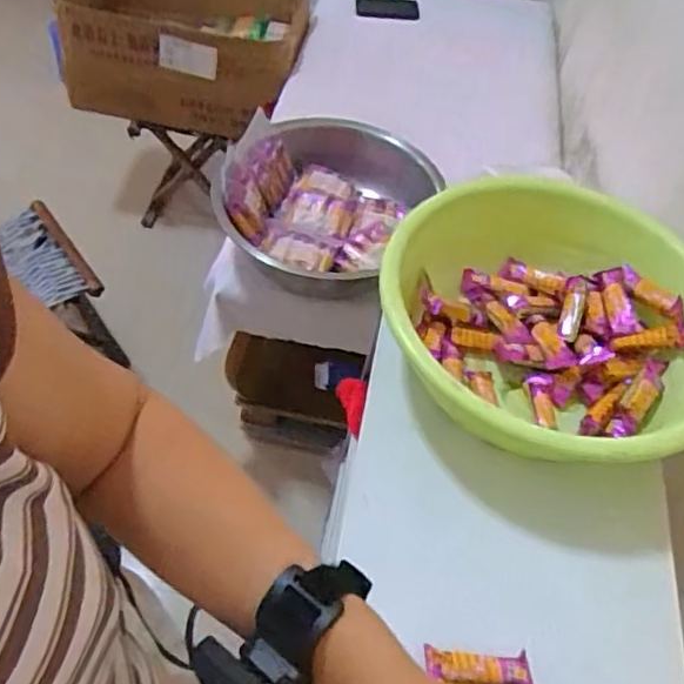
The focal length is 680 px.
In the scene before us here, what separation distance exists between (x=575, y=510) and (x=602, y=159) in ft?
3.045

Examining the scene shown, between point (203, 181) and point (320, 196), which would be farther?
point (203, 181)

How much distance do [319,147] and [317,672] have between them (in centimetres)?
103.3

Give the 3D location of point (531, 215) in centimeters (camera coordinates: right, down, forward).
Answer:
(21.2, -14.2, 78.1)

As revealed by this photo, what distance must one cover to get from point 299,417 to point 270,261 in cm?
46.9

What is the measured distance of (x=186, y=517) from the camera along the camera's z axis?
347 mm

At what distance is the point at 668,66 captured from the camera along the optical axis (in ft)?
3.796

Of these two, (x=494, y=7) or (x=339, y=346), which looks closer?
(x=339, y=346)

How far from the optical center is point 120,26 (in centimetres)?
145.4

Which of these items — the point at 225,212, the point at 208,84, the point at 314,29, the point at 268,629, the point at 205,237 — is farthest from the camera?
the point at 205,237

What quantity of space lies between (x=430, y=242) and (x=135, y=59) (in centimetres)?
106.6

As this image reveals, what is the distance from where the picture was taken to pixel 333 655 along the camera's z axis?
1.015 feet

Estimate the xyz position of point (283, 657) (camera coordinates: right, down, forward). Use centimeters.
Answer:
(-2.9, 15.5, 32.7)

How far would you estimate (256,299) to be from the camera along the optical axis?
1150 mm

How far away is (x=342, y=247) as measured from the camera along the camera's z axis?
111.3 centimetres

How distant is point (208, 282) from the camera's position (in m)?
1.177

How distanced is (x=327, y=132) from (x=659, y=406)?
73.4cm

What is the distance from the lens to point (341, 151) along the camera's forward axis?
1.209 metres

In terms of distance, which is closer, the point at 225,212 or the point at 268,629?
the point at 268,629

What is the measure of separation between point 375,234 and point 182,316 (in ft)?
3.456

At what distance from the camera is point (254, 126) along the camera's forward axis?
46.79 inches

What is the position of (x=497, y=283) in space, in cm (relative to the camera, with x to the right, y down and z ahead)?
(17.7, -6.6, 79.1)

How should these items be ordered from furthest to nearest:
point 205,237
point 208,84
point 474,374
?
point 205,237
point 208,84
point 474,374
